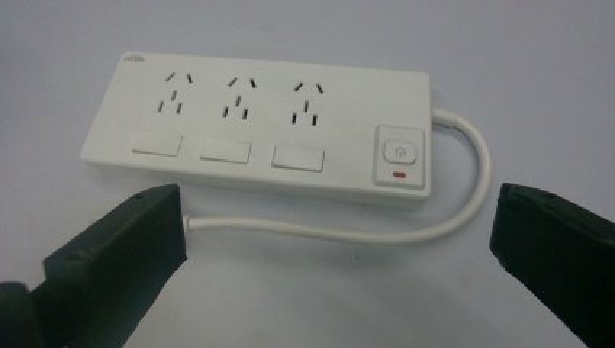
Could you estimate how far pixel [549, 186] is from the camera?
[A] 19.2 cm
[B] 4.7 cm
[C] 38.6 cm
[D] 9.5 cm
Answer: A
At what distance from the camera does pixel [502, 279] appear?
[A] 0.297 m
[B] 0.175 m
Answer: B
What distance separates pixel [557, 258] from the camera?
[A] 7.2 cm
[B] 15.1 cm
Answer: A
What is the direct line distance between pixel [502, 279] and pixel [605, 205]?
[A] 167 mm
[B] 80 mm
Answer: B
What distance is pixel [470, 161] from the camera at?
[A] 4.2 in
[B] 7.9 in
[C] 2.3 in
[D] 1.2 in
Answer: B
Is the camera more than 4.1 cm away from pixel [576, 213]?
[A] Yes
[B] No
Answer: A
